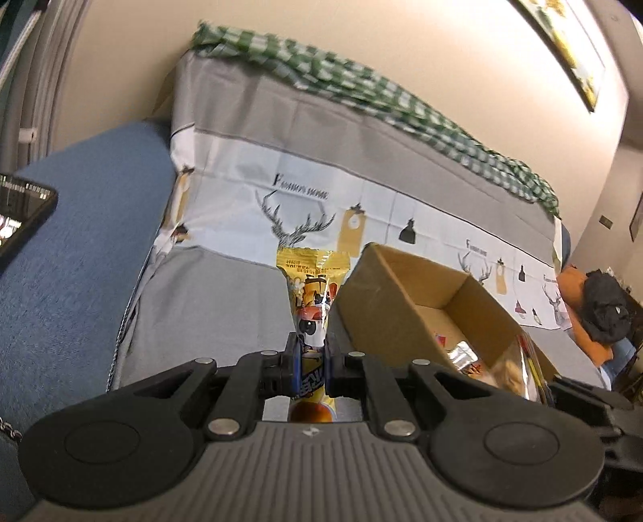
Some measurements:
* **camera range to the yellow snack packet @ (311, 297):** 14.3 cm.
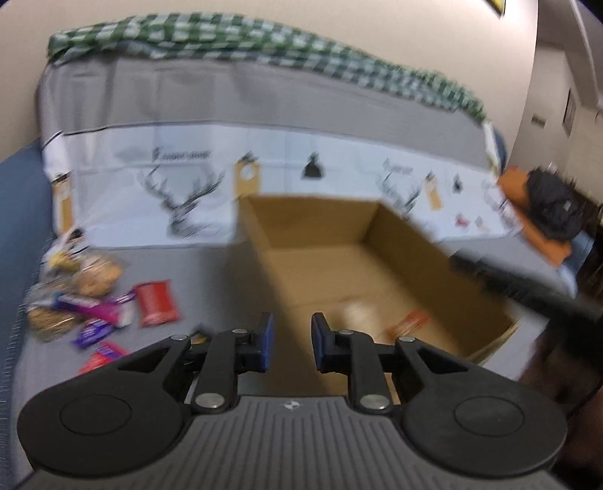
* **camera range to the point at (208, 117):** 55.2 cm.
